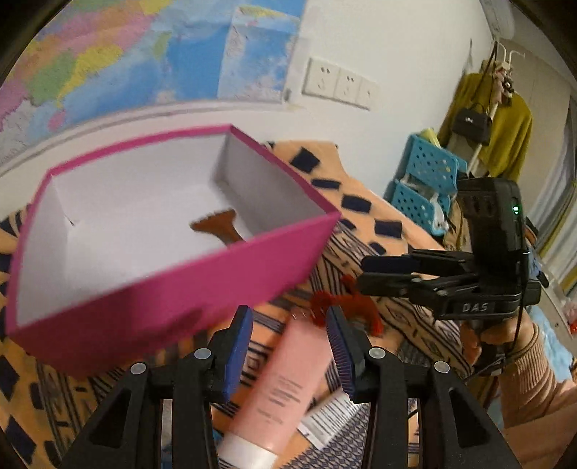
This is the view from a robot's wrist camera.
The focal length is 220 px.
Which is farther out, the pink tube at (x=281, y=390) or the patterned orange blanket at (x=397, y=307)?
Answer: patterned orange blanket
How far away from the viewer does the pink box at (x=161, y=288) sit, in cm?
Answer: 11.3
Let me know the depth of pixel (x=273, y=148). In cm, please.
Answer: 41.8
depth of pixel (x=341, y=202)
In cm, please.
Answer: 41.3
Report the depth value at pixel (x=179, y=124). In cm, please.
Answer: 30.1
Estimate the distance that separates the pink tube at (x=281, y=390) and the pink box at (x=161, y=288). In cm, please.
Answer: 11.3
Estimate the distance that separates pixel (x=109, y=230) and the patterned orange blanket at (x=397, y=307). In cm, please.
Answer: 39.6
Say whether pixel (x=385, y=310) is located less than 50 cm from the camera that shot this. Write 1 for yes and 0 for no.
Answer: 1
